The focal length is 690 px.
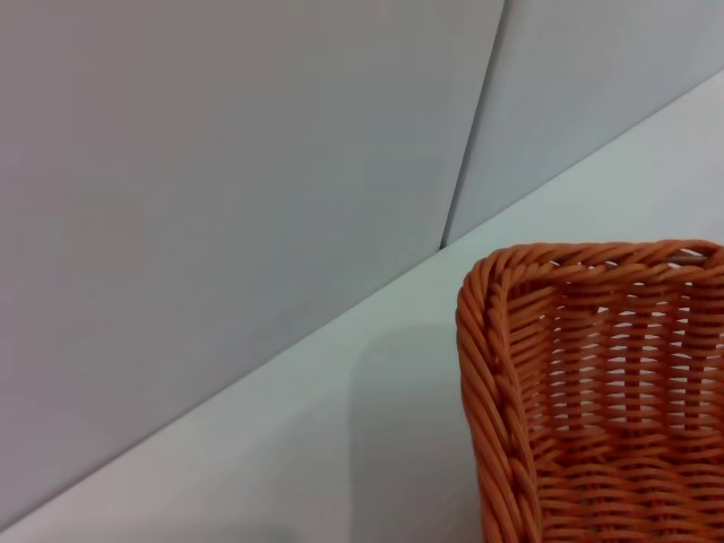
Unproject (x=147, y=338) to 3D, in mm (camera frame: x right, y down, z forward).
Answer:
(-74, 23, 246)

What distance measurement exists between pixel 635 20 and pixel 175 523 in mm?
329

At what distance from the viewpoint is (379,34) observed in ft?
0.739

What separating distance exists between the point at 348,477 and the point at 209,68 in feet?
0.564

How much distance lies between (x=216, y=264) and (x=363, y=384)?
0.329 ft

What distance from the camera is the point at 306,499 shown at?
273mm

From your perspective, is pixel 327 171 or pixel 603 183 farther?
pixel 603 183

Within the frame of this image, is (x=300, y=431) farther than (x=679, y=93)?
No

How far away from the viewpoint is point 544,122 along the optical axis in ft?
1.200

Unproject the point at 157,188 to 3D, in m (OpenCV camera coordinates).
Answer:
(-0.057, -0.025, 0.200)

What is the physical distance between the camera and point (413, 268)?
366mm

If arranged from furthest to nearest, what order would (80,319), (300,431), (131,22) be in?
1. (300,431)
2. (80,319)
3. (131,22)

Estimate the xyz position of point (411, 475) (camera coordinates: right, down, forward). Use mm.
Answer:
(23, 83, 284)

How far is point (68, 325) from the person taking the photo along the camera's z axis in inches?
8.38

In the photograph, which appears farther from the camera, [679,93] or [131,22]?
[679,93]

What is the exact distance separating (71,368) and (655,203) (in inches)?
13.81

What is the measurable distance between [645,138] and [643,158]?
2.3cm

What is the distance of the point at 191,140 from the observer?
197mm

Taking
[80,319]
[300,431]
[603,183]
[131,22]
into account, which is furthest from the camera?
[603,183]

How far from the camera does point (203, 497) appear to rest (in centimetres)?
27.1

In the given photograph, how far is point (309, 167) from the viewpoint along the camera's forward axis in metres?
0.247

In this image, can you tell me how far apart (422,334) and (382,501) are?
8.9 centimetres

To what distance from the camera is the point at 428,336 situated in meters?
0.336
